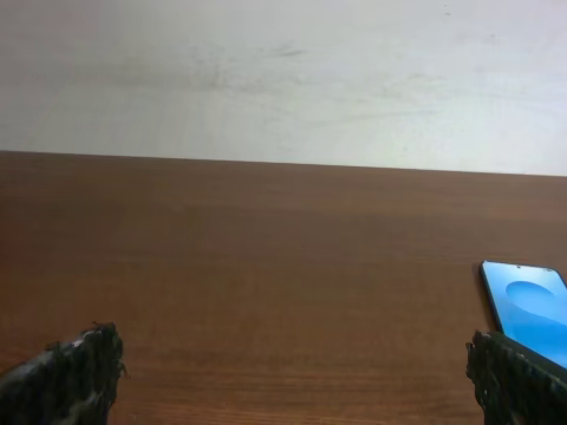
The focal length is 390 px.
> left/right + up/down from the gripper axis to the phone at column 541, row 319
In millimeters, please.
right by 208 mm and down by 155 mm
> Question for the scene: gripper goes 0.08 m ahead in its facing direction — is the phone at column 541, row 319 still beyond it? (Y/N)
Y
